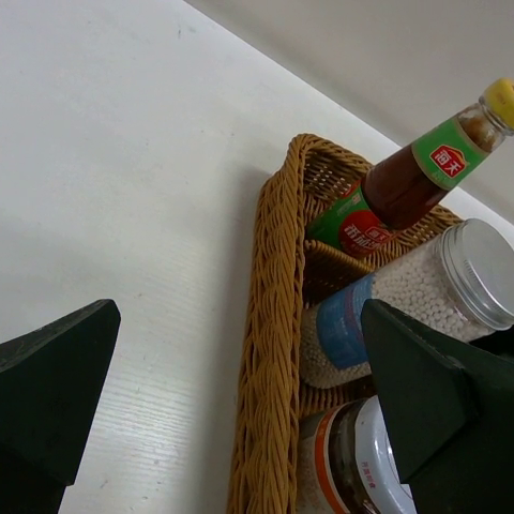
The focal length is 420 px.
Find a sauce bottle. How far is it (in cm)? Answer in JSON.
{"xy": [410, 182], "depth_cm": 27.8}
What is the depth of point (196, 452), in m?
0.244
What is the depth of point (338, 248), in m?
0.329
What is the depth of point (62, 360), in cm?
10.9
